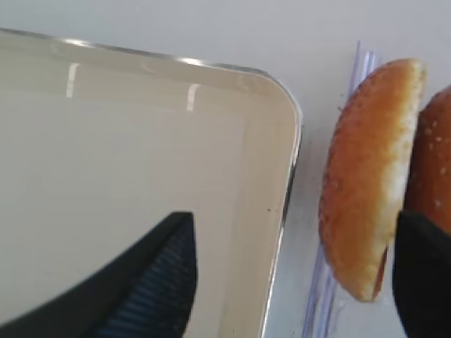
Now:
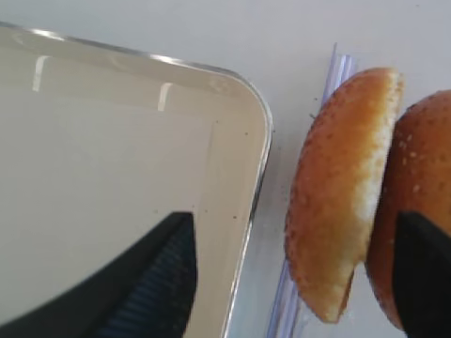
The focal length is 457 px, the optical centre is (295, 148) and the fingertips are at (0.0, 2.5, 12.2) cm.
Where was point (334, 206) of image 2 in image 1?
[365, 188]
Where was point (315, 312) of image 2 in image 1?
[350, 291]
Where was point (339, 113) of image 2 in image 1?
[366, 102]
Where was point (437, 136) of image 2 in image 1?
out of view
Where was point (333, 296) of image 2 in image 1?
[367, 274]
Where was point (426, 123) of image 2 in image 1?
[450, 109]
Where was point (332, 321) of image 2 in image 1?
[367, 300]
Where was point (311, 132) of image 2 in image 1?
[340, 122]
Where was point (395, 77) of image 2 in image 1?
[418, 66]
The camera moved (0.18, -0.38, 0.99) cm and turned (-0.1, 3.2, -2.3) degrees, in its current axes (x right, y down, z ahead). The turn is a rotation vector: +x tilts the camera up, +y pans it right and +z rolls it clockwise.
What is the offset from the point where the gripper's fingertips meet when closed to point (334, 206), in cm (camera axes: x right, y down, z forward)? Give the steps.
Match in image 1: (365, 188)
Lens distortion: small
Without the rotation = (365, 188) rotated by (0.1, -3.2, 2.3) degrees = (337, 189)
Parallax in y = 189 - 206 = -17 px
Pixels from centre = 189 - 148 = 41 px
Depth = (focal length * move down - pixels from centre * move ahead) / parallax = (457 * (-0.38) - 41 * 0.99) / (-17) = (-173.66 - 40.59) / (-17) = -214.25 / (-17) = 12.6 cm
Right of the camera = (x - centre x) * depth / focal length = (334 - 295) * 12.6 / 457 = 1.1 cm
Down from the camera = (y - centre y) * depth / focal length = (206 - 148) * 12.6 / 457 = 1.6 cm
Offset = (right, down, depth) - fingertips = (1.1, 1.6, 12.6) - (0.0, 2.5, 12.2) = (1.1, -0.9, 0.4) cm
Between the fingers? maybe
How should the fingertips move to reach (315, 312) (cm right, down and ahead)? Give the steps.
Match in image 1: (350, 291)
Lens distortion: small
Without the rotation = (350, 291) rotated by (0.1, -3.2, 2.3) degrees = (319, 291)
Parallax in y = 291 - 312 = -21 px
Pixels from centre = 291 - 148 = 143 px
Depth = (focal length * move down - pixels from centre * move ahead) / parallax = (457 * (-0.38) - 143 * 0.99) / (-21) = (-173.66 - 141.57) / (-21) = -315.23 / (-21) = 15.0 cm
Right of the camera = (x - centre x) * depth / focal length = (315 - 295) * 15.0 / 457 = 0.7 cm
Down from the camera = (y - centre y) * depth / focal length = (312 - 148) * 15.0 / 457 = 5.4 cm
Offset = (right, down, depth) - fingertips = (0.7, 5.4, 15.0) - (0.0, 2.5, 12.2) = (0.7, 2.9, 2.8) cm
Between the fingers? no
